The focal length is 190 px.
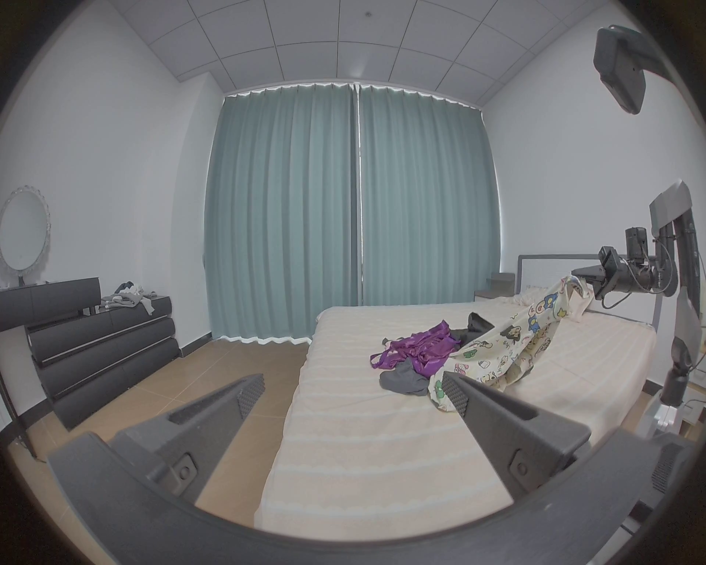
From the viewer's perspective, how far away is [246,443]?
64.4cm

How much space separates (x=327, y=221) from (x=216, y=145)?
159.0 cm

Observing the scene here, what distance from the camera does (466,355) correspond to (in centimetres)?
46.6

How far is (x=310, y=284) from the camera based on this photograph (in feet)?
5.88

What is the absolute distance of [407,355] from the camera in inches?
23.05

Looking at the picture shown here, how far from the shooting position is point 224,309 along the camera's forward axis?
1.76 metres

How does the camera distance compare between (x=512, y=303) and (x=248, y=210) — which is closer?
(x=512, y=303)

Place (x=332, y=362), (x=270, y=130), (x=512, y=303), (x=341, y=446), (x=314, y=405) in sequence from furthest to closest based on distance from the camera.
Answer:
1. (x=270, y=130)
2. (x=512, y=303)
3. (x=332, y=362)
4. (x=314, y=405)
5. (x=341, y=446)

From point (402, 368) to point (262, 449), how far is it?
0.75 meters

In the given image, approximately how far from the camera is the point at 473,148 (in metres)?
1.76

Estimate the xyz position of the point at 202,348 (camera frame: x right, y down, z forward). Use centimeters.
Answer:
(-148.8, 65.3, 153.2)

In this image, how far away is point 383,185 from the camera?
1.74 metres

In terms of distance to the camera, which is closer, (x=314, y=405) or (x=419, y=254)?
(x=314, y=405)

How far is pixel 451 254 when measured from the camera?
1871 mm

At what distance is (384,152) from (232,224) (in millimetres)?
1705

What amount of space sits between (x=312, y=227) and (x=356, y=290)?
0.73 m

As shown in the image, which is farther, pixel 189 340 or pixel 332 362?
pixel 189 340

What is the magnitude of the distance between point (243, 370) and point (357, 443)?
1.32 meters

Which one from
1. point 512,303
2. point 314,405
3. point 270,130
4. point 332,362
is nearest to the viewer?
point 314,405

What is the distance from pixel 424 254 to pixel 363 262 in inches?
24.99

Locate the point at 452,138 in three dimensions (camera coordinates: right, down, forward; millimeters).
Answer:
(1176, -1697, 1737)

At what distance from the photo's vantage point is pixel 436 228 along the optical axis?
183.0 cm

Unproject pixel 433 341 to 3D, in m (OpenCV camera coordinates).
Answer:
(0.274, 0.199, 0.595)
